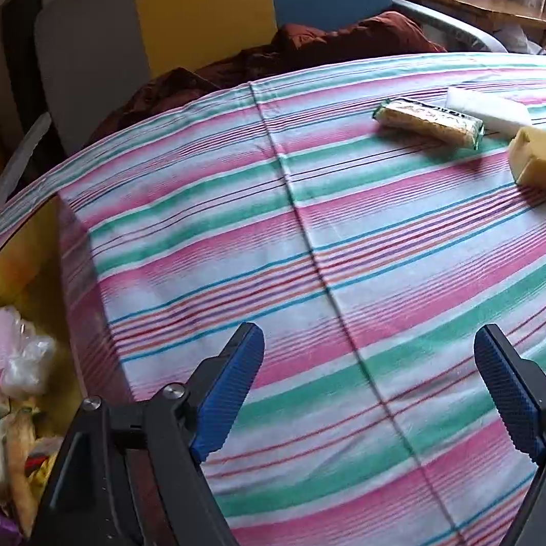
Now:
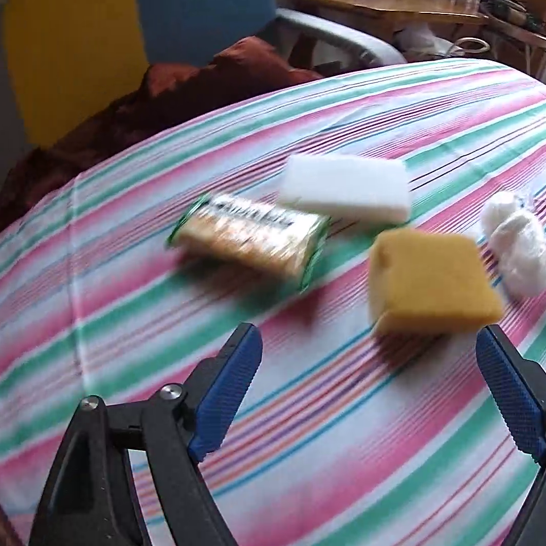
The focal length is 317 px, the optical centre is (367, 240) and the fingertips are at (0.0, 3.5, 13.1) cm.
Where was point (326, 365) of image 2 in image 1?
[490, 194]
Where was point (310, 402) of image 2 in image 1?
[483, 209]
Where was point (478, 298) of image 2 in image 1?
out of view
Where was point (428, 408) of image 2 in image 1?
out of view
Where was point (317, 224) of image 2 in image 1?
[479, 122]
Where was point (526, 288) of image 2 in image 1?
out of view
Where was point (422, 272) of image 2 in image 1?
out of view
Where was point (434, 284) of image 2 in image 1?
out of view
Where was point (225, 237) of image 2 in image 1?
[420, 116]
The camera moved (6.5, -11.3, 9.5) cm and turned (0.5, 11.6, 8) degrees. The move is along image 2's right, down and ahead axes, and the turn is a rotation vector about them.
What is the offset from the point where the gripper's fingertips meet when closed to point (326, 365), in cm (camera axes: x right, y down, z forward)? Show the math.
In image 1: (490, 194)
Lens distortion: too large to triangulate
Depth by eye ≈ 16.1 cm
Right of the camera ≈ -2.3 cm
Down from the camera ≈ 6.8 cm
From the fingertips = (right, down, depth) - fingertips = (-2.3, 6.8, 16.1) - (0.0, 3.5, 13.1) = (-2.3, 3.3, 3.0) cm
Would closing now pinch that exact spot? no
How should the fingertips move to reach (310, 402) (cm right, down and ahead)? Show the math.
In image 1: (483, 209)
Lens distortion: too large to triangulate
Depth by eye ≈ 14.7 cm
Right of the camera ≈ -3.0 cm
Down from the camera ≈ 8.4 cm
From the fingertips = (right, down, depth) - fingertips = (-3.0, 8.4, 14.7) - (0.0, 3.5, 13.1) = (-3.0, 4.9, 1.6) cm
Would closing now pinch that exact spot? no
